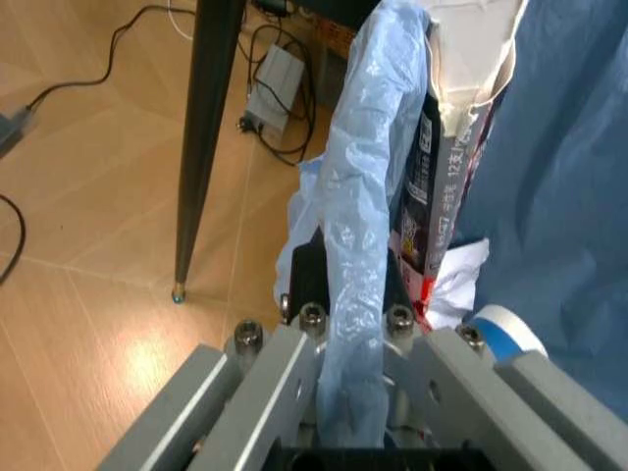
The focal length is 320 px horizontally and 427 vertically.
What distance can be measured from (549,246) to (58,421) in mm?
898

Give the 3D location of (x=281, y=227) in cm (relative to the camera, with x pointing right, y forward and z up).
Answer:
(-9.6, 96.4, 3.3)

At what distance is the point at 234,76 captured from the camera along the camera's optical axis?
1.078 m

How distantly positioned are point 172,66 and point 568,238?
1.105 meters

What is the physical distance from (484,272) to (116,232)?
34.24 inches

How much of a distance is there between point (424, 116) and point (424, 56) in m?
0.017

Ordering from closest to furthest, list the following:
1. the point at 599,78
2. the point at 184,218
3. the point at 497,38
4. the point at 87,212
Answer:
1. the point at 497,38
2. the point at 599,78
3. the point at 184,218
4. the point at 87,212

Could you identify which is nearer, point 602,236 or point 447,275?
point 602,236

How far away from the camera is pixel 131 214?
0.849 metres

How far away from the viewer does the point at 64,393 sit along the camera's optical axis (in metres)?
0.698

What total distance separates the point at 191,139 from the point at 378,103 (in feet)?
1.292

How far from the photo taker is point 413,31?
0.288ft

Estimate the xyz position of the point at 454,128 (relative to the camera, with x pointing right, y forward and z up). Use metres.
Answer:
(0.046, 0.103, 0.028)

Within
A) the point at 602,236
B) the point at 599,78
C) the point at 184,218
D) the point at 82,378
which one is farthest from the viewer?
the point at 82,378

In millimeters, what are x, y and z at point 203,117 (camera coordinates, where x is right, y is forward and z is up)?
(-139, 402, 119)

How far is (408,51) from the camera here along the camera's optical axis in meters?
0.089

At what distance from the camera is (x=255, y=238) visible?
93.2 centimetres

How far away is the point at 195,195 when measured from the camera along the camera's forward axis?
0.515 m

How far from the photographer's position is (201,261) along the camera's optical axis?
867 mm

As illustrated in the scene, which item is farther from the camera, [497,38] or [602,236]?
[602,236]

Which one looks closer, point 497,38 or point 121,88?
point 497,38

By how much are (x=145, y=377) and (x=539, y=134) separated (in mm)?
827

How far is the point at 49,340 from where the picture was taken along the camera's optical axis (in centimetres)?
71.7
